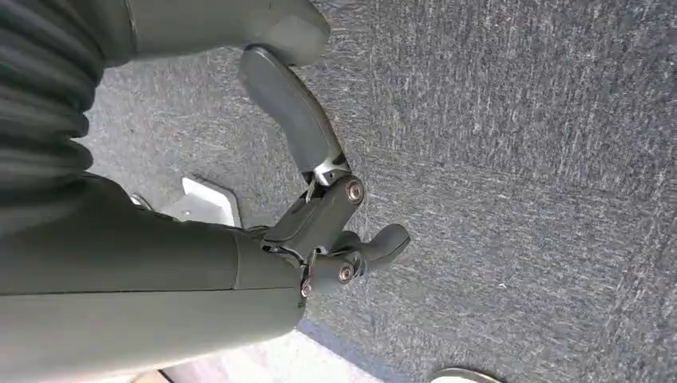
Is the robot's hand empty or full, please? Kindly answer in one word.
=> Empty
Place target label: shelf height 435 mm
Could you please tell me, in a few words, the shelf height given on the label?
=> 435 mm
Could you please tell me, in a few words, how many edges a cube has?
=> Twelve edges
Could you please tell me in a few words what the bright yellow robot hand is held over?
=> The hand is dark grey, over carpet.
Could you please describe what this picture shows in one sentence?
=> A dark robotic hand with jointed fingers is seen from close up above a grey, speckled carpet, with a few partly visible objects near the edges.
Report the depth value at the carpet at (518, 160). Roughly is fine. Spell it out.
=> fifty-nine centimetres
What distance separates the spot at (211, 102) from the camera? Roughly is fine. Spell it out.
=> one hundred four centimetres
